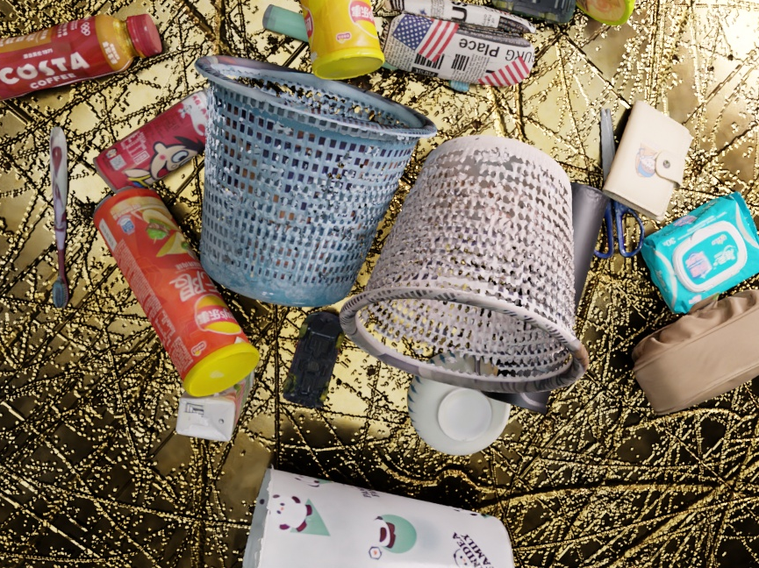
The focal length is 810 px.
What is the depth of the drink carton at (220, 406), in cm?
81.5
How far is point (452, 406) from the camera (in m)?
0.852
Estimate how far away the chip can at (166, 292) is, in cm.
77.6
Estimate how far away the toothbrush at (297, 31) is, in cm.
84.8
